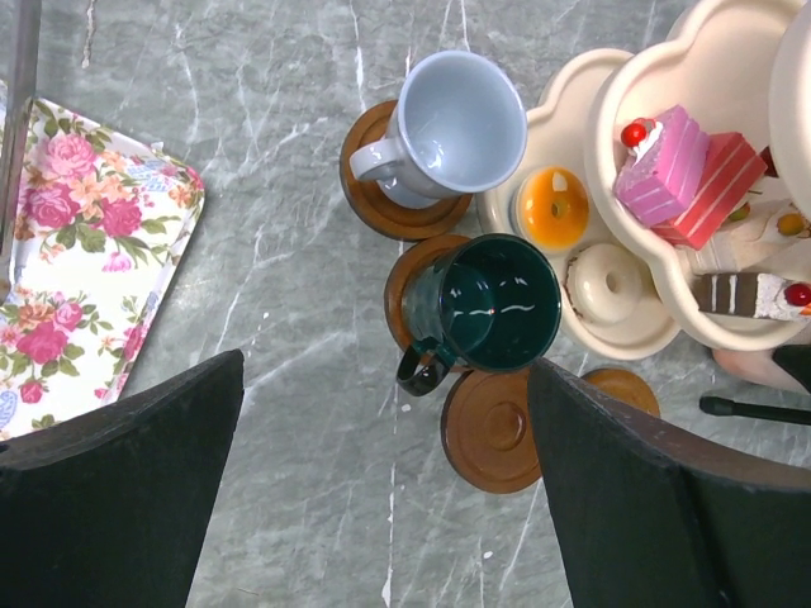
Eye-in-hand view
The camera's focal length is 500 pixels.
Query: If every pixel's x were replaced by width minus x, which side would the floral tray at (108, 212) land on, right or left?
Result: right
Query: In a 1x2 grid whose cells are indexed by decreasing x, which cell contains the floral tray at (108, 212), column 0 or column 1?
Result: column 1
